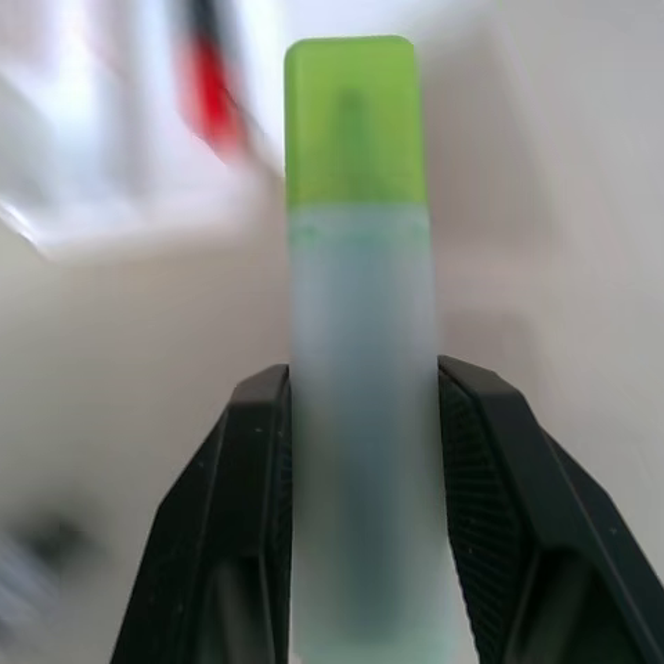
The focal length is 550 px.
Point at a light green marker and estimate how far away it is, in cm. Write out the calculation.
Position in the image: (372, 563)
Edge pixels: (291, 352), (435, 350)
Apparent size = √((435 − 291)² + (352 − 350)²) = 144 px
Real size ≈ 2.3 cm
Distance from the camera = focal length × real size / apparent size = 550 × 2.3 / 144 = 8.8 cm
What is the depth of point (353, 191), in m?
0.091
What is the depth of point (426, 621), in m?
0.081
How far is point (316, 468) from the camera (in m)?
0.084
